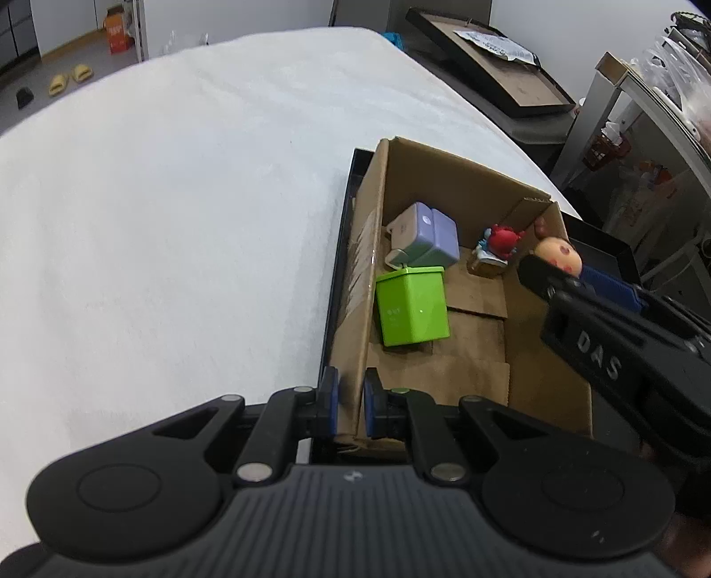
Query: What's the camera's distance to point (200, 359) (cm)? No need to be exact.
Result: The camera is separated from point (200, 359) by 21 cm.
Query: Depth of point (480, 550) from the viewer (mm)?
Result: The distance from the camera to point (480, 550) is 38 mm.
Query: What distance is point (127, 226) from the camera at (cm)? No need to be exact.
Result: Point (127, 226) is at a depth of 24 cm.
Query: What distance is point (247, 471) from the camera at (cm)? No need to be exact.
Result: From the lens, point (247, 471) is about 6 cm away.
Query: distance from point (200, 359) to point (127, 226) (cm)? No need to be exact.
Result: A string stretched from point (200, 359) to point (127, 226) would measure 15 cm.
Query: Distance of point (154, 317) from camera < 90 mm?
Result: no
